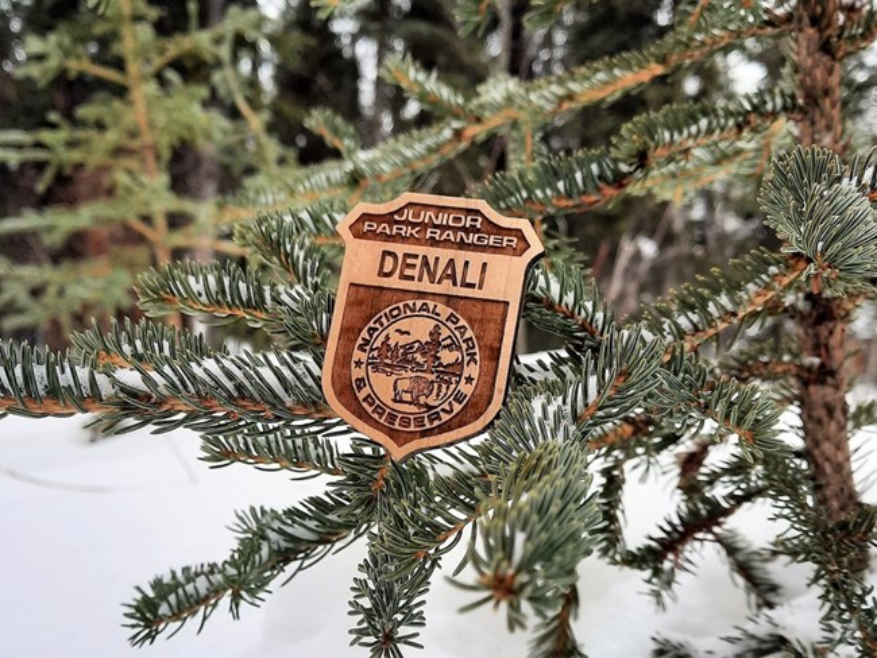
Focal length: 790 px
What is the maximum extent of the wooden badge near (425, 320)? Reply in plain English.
Around 6.6cm, longest side.
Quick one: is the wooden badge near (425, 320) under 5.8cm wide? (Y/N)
Y.
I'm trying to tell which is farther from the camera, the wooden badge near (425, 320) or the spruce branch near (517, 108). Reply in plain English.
The farther one is the spruce branch.
